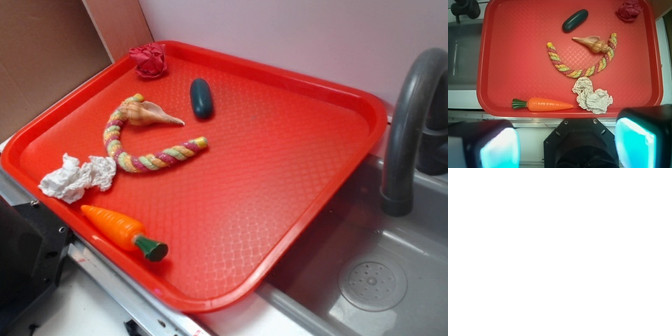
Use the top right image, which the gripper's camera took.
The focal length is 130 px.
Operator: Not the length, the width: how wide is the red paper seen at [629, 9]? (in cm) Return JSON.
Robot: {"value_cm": 5.2}
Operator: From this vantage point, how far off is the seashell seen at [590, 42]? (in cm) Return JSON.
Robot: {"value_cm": 28.8}
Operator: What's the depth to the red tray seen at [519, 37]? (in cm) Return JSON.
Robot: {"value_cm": 30.9}
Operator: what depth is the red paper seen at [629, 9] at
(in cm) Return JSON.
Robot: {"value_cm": 28.3}
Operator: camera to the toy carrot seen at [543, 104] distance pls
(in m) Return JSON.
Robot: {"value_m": 0.269}
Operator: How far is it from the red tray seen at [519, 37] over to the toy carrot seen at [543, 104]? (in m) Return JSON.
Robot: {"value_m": 0.169}
